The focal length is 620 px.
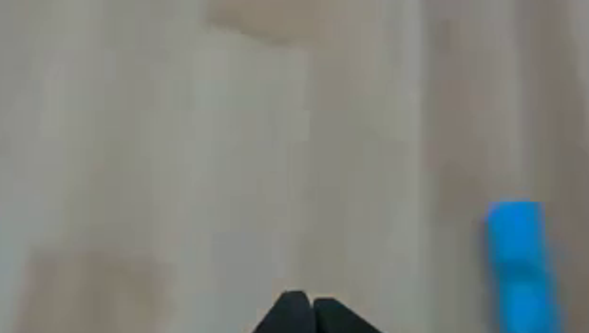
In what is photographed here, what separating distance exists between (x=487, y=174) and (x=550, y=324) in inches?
2.41

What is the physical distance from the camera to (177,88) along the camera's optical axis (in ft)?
0.723

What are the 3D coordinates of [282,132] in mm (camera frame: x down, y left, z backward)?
(-12, 5, -224)

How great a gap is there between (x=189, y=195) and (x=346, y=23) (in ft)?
0.318

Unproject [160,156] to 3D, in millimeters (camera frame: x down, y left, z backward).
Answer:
(-3, 46, -209)

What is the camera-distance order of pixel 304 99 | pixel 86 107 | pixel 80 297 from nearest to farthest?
pixel 80 297 → pixel 86 107 → pixel 304 99

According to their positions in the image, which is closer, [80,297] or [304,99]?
[80,297]

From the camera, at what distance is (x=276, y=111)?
0.227 meters

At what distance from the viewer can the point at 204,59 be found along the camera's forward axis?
0.228 meters

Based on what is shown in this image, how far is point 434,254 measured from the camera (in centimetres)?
22.0

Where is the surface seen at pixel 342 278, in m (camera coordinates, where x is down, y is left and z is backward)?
(0.038, -0.016, -0.208)

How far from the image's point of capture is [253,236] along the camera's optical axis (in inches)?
8.11

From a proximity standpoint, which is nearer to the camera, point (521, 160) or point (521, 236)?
point (521, 236)

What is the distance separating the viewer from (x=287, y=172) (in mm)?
218

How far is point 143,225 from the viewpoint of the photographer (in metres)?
0.198

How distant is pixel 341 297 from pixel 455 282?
4.3 cm

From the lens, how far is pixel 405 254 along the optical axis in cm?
21.7

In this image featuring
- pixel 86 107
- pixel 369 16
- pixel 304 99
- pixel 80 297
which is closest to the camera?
pixel 80 297

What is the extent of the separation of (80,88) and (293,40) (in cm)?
8.2

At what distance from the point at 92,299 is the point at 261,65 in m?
0.104

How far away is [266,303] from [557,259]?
11.3 cm

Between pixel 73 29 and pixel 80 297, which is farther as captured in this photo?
pixel 73 29

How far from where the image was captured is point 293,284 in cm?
20.3
